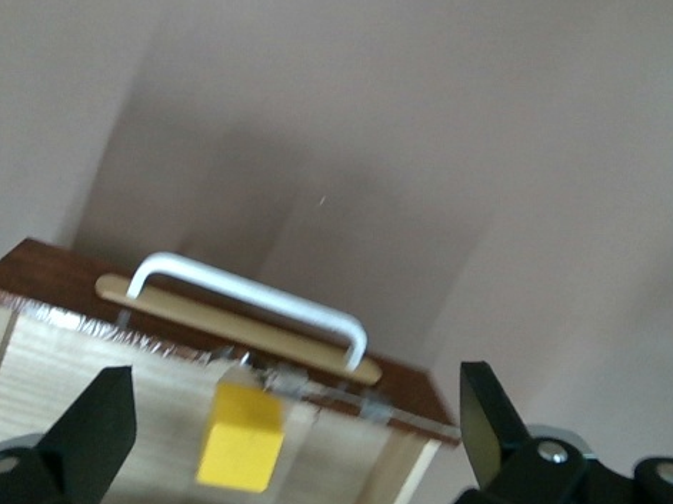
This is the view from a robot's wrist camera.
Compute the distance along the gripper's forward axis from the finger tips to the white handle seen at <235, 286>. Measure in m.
0.200 metres
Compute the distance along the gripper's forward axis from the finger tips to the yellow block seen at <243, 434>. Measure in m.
0.191 metres
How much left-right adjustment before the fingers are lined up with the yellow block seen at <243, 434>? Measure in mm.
left: 49 millimetres
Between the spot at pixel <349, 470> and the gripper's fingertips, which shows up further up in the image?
the gripper's fingertips
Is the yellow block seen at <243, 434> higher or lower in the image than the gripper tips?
lower
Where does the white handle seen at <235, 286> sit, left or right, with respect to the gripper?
left
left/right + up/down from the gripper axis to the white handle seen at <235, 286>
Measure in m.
left: 0.054 metres and down: 0.038 metres
